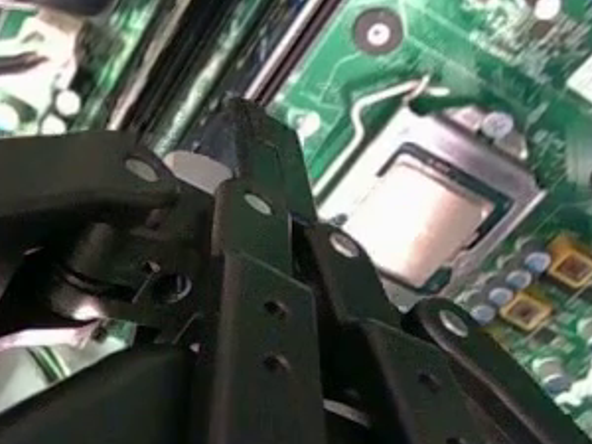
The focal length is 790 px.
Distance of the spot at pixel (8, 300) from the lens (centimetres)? roughly 10.6 cm
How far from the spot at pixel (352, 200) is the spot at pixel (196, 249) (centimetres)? roughly 9.9 cm
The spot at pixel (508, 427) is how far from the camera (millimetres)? roughly 113 mm
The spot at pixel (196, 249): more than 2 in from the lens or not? yes
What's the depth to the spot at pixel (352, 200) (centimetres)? roughly 21.2 cm
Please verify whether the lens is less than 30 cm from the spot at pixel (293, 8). yes
